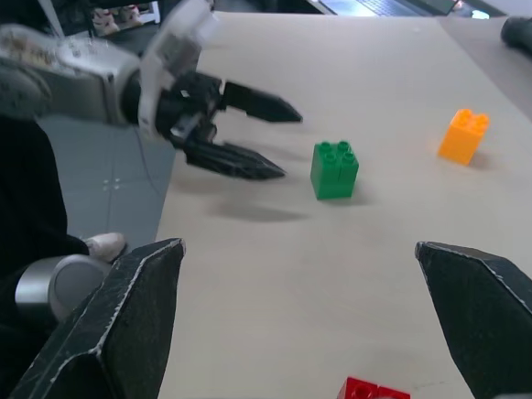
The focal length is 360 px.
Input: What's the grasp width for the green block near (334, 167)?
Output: Approximately 40 mm
